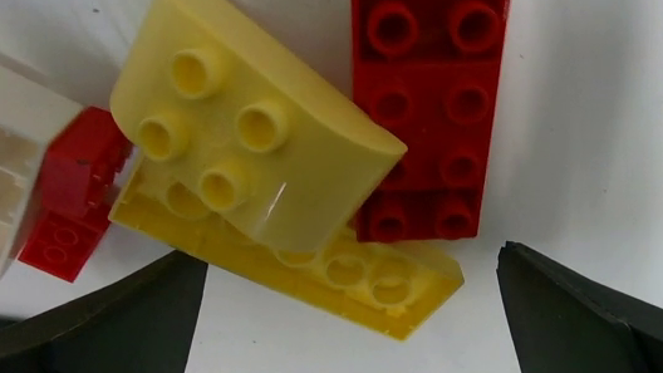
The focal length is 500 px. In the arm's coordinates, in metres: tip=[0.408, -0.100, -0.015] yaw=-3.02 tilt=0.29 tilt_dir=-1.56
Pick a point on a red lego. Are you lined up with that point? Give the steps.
Red lego: pixel (426, 40)
Where the gripper would land: (349, 257)
Offset right in the image ≈ 0.016 m
Offset up in the image ≈ 0.069 m
Image right, in the arm's axes = (cos(yaw), sin(yaw)) = (cos(-3.02), sin(-3.02)) = (-0.993, -0.121)
Image up, in the arm's axes = (-sin(yaw), cos(yaw)) = (0.121, -0.993)
Move = offset right × image right + offset up × image up = 0.016 × (-0.993, -0.121) + 0.069 × (0.121, -0.993) = (-0.008, -0.070) m
New position = tip + move = (0.408, -0.100) + (-0.008, -0.070) = (0.400, -0.170) m
Length of the move = √((-0.008)² + (-0.070)²) = 0.070 m
Lined up (within 0.02 m)? 0.070 ≥ 0.02, so no
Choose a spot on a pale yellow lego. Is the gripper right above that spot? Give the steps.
Pale yellow lego: pixel (219, 104)
Where the gripper would land: (349, 257)
Offset right in the image ≈ -0.026 m
Offset up in the image ≈ 0.059 m
Image right, in the arm's axes = (cos(yaw), sin(yaw)) = (cos(-3.02), sin(-3.02)) = (-0.993, -0.121)
Image up, in the arm's axes = (-sin(yaw), cos(yaw)) = (0.121, -0.993)
Move = offset right × image right + offset up × image up = -0.026 × (-0.993, -0.121) + 0.059 × (0.121, -0.993) = (0.033, -0.055) m
New position = tip + move = (0.408, -0.100) + (0.033, -0.055) = (0.441, -0.155) m
Length of the move = √(0.033² + (-0.055)²) = 0.064 m
Lined up (within 0.02 m)? 0.064 ≥ 0.02, so no
